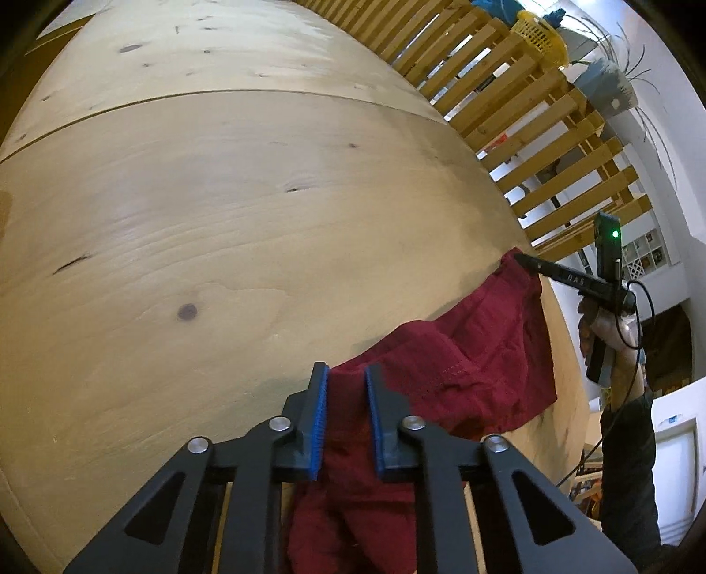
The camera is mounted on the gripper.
### what is distance between the round wooden table @ (x=220, y=198) and the wooden slat railing @ (x=507, y=110)
[A] 89 centimetres [B] 54 centimetres
[B]

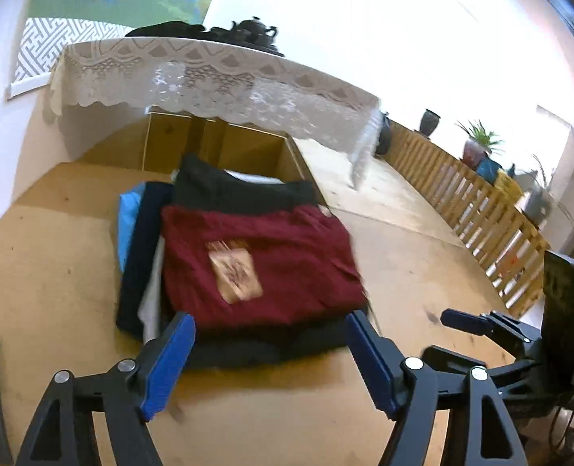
### what is distance between the wooden railing @ (x=474, y=208) and the open wooden box @ (x=213, y=147)
[A] 106 centimetres [B] 190 centimetres [C] 59 centimetres [D] 33 centimetres
[A]

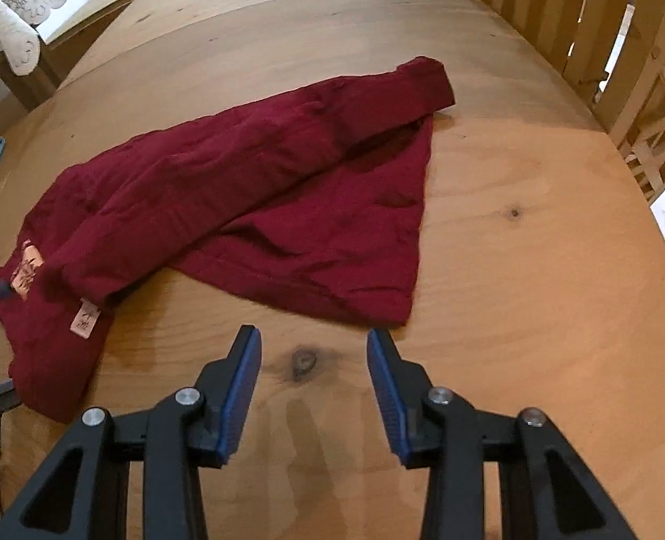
### what is distance between the dark red shirt @ (x=253, y=194) and the pink tag @ (x=84, y=320)
[A] 21 centimetres [B] 13 centimetres
[B]

